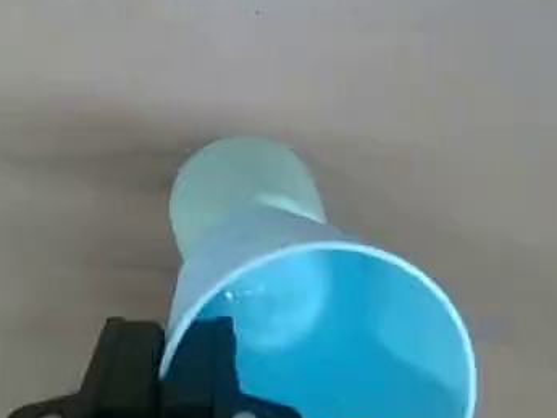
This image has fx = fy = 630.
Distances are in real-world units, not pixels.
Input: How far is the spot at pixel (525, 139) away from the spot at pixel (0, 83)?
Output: The segment joining the spot at pixel (525, 139) and the spot at pixel (0, 83) has a length of 10.4 in.
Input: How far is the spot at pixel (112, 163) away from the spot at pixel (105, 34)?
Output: The segment joining the spot at pixel (112, 163) and the spot at pixel (105, 34) has a length of 2.5 in.
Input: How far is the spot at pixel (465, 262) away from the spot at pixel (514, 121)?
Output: The segment joining the spot at pixel (465, 262) and the spot at pixel (514, 121) has a length of 3.0 in.
